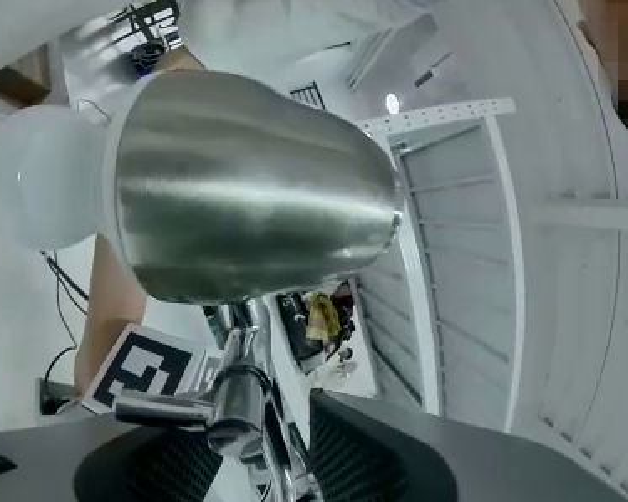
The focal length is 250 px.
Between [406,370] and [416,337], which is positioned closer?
[416,337]

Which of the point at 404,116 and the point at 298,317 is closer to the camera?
the point at 404,116

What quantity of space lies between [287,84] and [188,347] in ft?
25.86

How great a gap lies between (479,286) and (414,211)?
0.51 meters

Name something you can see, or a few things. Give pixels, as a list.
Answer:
- hinge joint (228, 415)
- white bulb (37, 181)

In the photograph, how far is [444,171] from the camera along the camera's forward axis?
1.01m

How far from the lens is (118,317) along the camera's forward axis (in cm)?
14.7

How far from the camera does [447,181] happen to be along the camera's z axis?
3.323 ft

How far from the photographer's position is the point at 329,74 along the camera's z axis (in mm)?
6405

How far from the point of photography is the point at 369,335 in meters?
1.34

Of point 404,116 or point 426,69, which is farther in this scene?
point 426,69

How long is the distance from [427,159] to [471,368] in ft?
3.47

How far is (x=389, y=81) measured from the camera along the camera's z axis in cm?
547.1

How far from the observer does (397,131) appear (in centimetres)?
62.9

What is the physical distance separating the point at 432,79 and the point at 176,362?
230.87 inches

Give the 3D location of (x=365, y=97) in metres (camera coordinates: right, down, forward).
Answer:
(1.578, -4.342, 6.697)

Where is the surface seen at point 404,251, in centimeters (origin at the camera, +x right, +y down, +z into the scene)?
(24.5, 0.1, 68.1)

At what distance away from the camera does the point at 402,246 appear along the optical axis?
0.68 m
